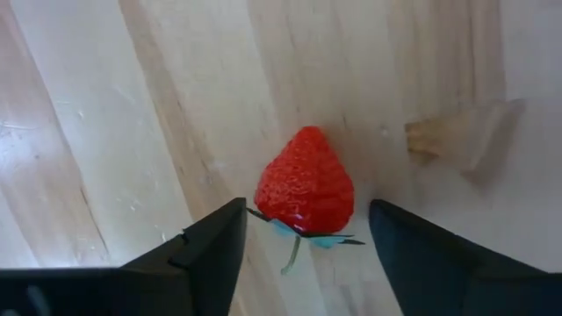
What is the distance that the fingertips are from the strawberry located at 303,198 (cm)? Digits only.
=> 2.0
